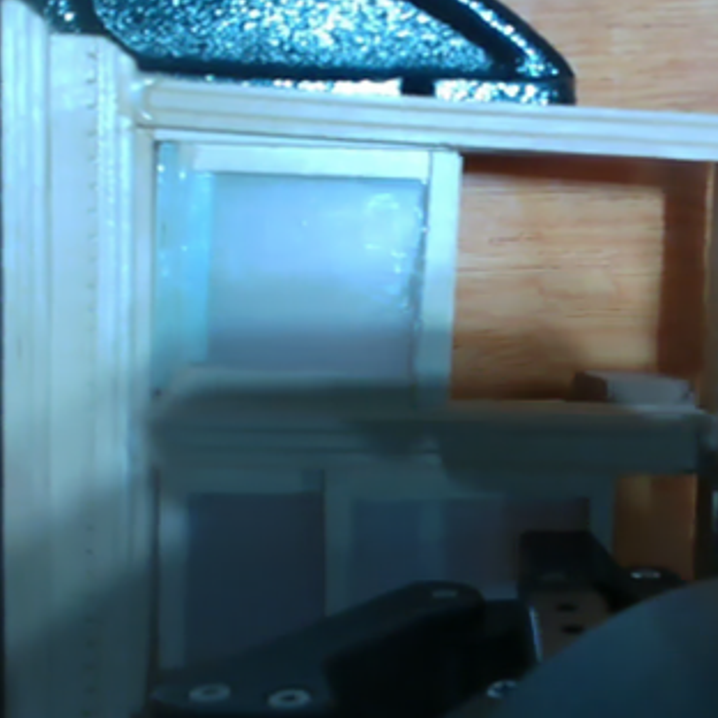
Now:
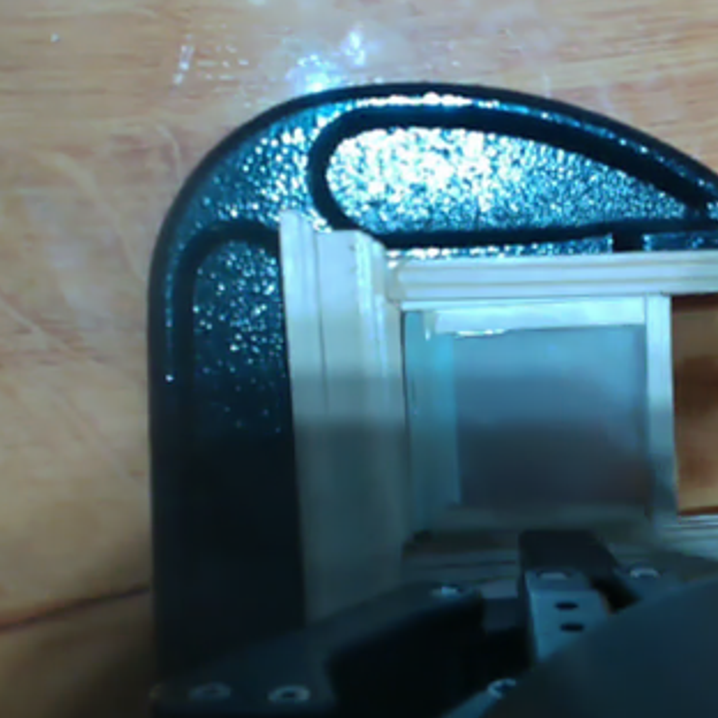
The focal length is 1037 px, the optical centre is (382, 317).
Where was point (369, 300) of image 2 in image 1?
[111, 120]
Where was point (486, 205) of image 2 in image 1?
[271, 36]
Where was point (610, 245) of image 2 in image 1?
[398, 87]
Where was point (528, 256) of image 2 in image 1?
[303, 90]
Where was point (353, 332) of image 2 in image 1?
[87, 155]
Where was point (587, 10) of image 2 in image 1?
out of view
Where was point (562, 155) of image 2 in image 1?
out of view
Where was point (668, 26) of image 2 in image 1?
out of view
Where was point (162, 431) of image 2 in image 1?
out of view
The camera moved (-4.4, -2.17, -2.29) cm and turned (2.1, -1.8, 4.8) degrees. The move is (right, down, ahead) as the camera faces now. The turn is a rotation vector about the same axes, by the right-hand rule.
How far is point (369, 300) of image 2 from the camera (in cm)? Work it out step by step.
Match in image 1: (111, 120)
Lens distortion: small
Corrected for the turn = (111, 120) rotated by (-2.1, 1.8, -4.8) degrees = (133, 182)
Disparity in x = 133 − 369 = -236 px
Pixels from centre = 133 − 382 = -249 px
Depth = (focal length × move right − pixels from centre × move ahead) / disparity = (1037 × (-4.4) − (-249) × (-2.29)) / (-236) = (-4562.8 − 570.21) / (-236) = -5133.01 / (-236) = 21.8 cm
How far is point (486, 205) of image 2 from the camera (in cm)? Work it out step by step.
Match in image 1: (271, 36)
Lens distortion: small
Corrected for the turn = (271, 36) rotated by (-2.1, 1.8, -4.8) degrees = (283, 86)
Disparity in x = 283 − 486 = -203 px
Pixels from centre = 283 − 382 = -99 px
Depth = (focal length × move right − pixels from centre × move ahead) / disparity = (1037 × (-4.4) − (-99) × (-2.29)) / (-203) = (-4562.8 − 226.71) / (-203) = -4789.51 / (-203) = 23.6 cm
